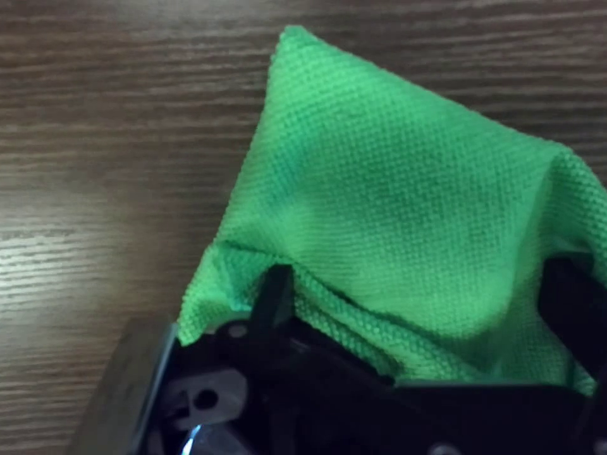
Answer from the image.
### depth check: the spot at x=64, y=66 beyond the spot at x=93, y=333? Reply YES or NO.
NO

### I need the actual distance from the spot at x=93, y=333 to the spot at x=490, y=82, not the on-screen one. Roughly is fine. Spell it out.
seventeen centimetres

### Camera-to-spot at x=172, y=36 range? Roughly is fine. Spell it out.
fourteen centimetres

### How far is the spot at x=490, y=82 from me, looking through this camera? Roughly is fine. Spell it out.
fourteen centimetres

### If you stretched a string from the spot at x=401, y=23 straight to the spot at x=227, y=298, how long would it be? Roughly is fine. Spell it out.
ten centimetres

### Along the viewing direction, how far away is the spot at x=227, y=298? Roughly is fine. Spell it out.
fifteen centimetres

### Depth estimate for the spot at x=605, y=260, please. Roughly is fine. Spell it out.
thirteen centimetres

